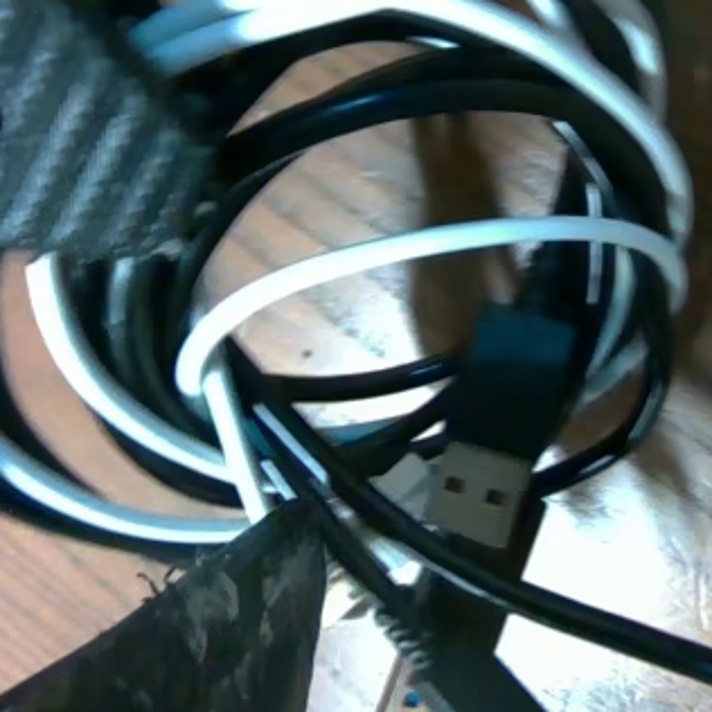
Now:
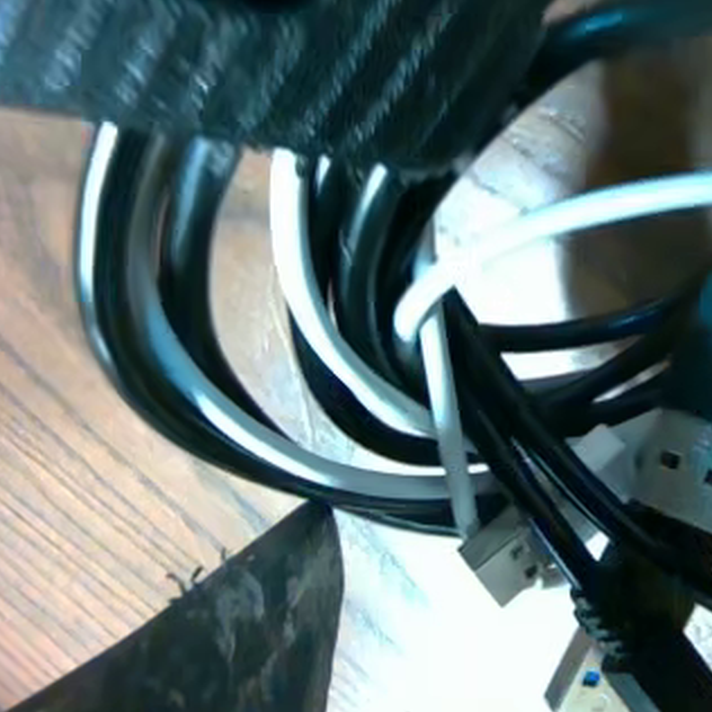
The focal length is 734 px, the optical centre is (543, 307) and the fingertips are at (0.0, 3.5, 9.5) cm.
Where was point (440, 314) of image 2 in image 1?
[224, 369]
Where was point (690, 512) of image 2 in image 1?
[477, 530]
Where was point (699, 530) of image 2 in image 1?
[486, 546]
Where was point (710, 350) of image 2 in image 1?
[481, 384]
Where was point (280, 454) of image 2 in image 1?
[97, 512]
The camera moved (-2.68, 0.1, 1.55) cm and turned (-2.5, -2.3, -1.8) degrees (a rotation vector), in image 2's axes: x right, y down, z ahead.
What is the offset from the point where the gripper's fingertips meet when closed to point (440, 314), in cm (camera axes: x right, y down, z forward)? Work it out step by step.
Match in image 1: (224, 369)
Lens distortion: small
With the camera's turn undone = (224, 369) rotated by (2.5, 2.3, 1.8) degrees = (258, 327)
Shift in x = 258 − 440 = -182 px
Pixels from centre = 258 − 543 = -285 px
Depth = (focal length × move right − pixels from centre × move ahead) ÷ shift = (734 × (-2.68) − (-285) × 1.55) ÷ (-182) = (-1967.12 − (-441.75)) ÷ (-182) = -1525.37 ÷ (-182) = 8.4 cm
Right of the camera = (x − centre x) × depth ÷ focal length = (440 − 543) × 8.4 ÷ 734 = -1.2 cm
Down from the camera = (y − centre y) × depth ÷ focal length = (314 − 307) × 8.4 ÷ 734 = 0.1 cm
Offset = (right, down, depth) − fingertips = (-1.2, 0.1, 8.4) − (0.0, 3.5, 9.5) = (-1.2, -3.4, -1.1) cm
Between the fingers? no
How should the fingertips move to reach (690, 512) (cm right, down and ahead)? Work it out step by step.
Match in image 1: (477, 530)
Lens distortion: small
With the camera's turn undone = (477, 530) rotated by (2.5, 2.3, 1.8) degrees = (501, 493)
Shift in x = 501 − 690 = -189 px
Pixels from centre = 501 − 543 = -42 px
Depth = (focal length × move right − pixels from centre × move ahead) ÷ shift = (734 × (-2.68) − (-42) × 1.55) ÷ (-189) = (-1967.12 − (-65.1)) ÷ (-189) = -1902.02 ÷ (-189) = 10.1 cm
Right of the camera = (x − centre x) × depth ÷ focal length = (690 − 543) × 10.1 ÷ 734 = 2.0 cm
Down from the camera = (y − centre y) × depth ÷ focal length = (512 − 307) × 10.1 ÷ 734 = 2.8 cm
Offset = (right, down, depth) − fingertips = (2.0, 2.8, 10.1) − (0.0, 3.5, 9.5) = (2.0, -0.7, 0.6) cm
Between the fingers? maybe
